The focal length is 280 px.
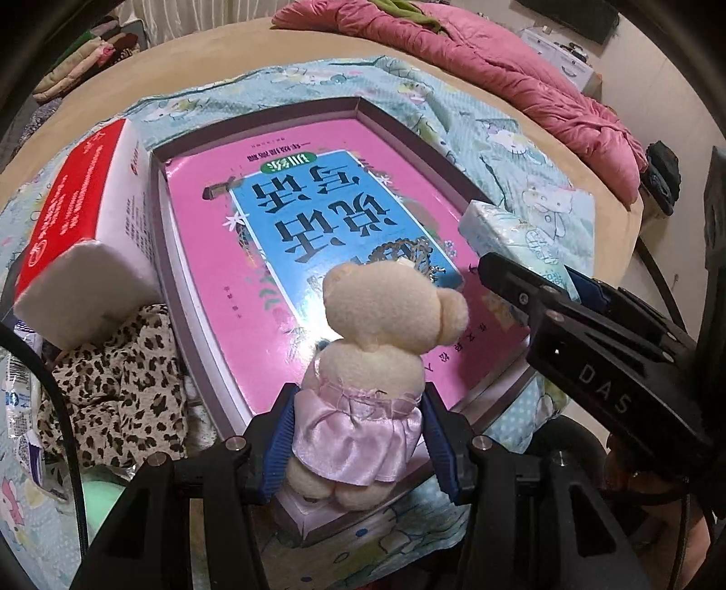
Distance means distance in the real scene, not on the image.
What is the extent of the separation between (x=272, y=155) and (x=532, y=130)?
491 millimetres

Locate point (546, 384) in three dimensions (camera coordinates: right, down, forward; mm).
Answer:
(137, 49, 167)

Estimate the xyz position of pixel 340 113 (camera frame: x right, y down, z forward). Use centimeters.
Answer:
(-2.1, -22.0, 24.1)

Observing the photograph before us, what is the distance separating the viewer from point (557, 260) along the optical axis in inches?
4.81

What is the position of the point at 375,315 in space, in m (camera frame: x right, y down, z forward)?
(0.005, -0.001, 0.096)

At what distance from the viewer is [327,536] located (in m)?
0.089

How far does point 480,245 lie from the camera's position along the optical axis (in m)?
0.141

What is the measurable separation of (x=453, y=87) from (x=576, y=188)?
0.892 ft

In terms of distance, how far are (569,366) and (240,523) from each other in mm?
97

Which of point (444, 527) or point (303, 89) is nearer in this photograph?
point (444, 527)

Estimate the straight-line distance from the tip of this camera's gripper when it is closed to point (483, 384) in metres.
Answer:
0.080

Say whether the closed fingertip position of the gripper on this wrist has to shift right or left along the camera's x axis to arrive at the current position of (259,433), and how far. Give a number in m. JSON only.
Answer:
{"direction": "left", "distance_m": 0.032}

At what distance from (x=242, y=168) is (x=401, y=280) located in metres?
0.187

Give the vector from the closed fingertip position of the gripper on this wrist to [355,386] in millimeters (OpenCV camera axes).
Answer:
(-2, -11, -38)

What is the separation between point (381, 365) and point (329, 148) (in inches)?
8.52

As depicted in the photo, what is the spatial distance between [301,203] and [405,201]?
82mm

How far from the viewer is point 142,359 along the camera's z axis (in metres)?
0.101

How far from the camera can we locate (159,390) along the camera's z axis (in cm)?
10.0

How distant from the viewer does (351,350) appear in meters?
0.098

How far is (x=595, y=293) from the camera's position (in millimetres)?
119

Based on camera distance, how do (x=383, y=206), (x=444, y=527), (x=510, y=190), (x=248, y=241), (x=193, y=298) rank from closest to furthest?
1. (x=444, y=527)
2. (x=193, y=298)
3. (x=248, y=241)
4. (x=383, y=206)
5. (x=510, y=190)

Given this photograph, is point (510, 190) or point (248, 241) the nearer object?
point (248, 241)

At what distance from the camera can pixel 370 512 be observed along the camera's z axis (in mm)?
100

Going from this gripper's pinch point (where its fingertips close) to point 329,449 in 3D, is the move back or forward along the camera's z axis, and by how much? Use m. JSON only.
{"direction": "back", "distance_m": 0.041}

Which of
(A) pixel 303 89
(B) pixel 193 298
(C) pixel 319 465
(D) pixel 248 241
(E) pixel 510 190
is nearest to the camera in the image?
(C) pixel 319 465

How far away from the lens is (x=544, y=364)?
7.5cm

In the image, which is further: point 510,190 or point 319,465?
point 510,190
